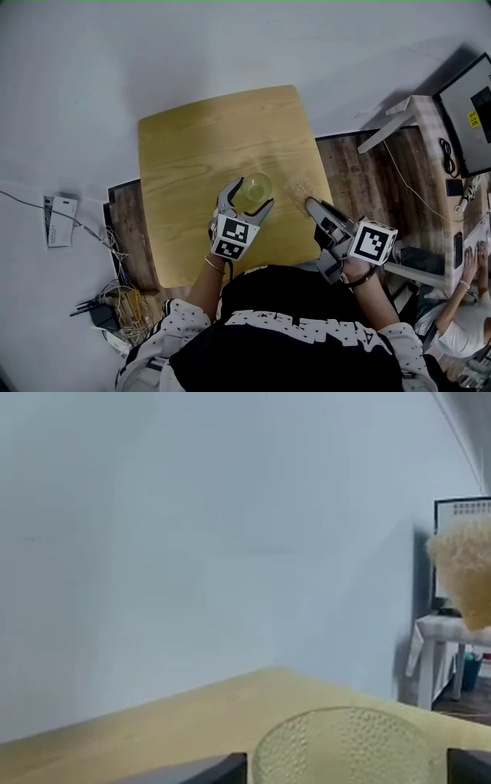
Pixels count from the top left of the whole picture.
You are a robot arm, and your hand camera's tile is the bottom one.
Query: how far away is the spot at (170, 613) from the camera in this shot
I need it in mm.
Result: I'd estimate 413 millimeters.
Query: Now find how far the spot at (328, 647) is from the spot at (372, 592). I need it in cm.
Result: Roughly 25.0 centimeters.
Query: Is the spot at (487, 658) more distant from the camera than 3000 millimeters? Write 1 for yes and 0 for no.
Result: 0
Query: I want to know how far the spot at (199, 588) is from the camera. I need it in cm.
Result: Maybe 43.8 centimeters.
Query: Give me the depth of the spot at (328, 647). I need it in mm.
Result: 590 millimeters, roughly.
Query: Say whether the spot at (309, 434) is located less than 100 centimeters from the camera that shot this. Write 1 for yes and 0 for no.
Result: 1
